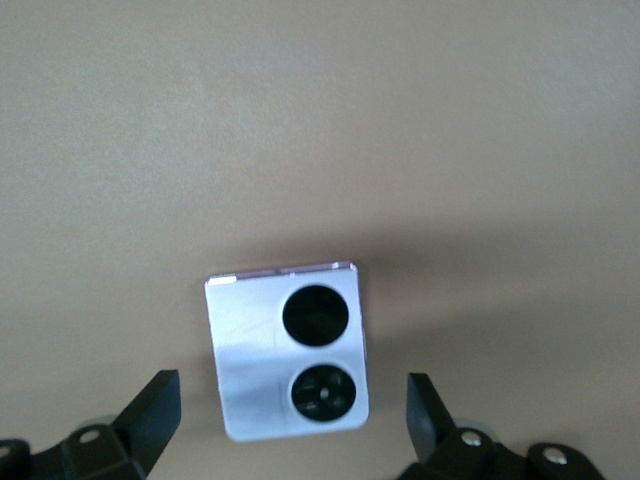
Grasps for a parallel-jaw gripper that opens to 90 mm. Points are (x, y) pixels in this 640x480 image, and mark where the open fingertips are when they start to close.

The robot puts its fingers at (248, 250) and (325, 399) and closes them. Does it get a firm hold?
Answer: No

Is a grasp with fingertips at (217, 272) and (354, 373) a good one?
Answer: No

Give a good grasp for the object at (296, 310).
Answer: [[204, 356], [376, 335]]

